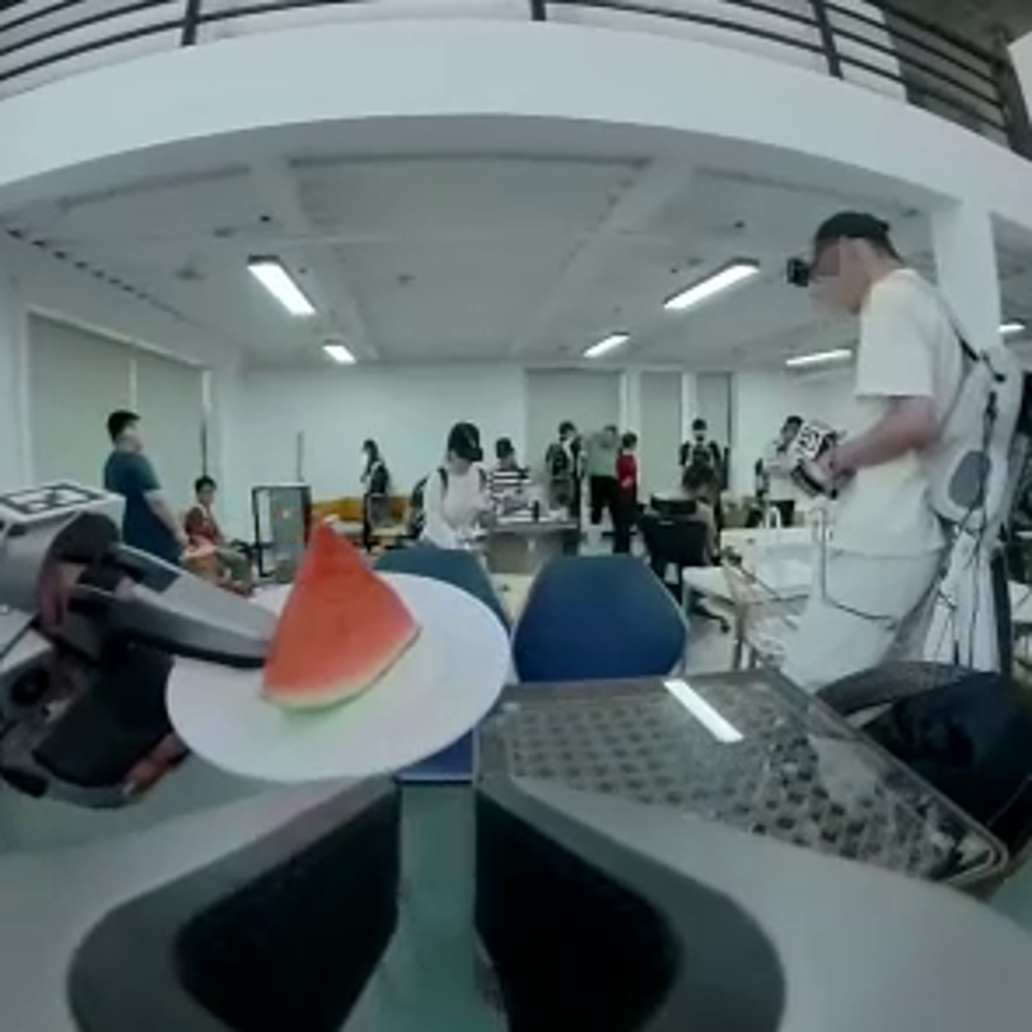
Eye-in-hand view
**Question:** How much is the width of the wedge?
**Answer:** Looks like 2.1 inches.

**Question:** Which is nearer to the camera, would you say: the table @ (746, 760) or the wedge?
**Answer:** The wedge is the nearer one.

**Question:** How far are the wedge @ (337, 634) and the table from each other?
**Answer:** It comes to 31.1 inches.

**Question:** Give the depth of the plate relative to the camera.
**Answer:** About 8.7 inches.

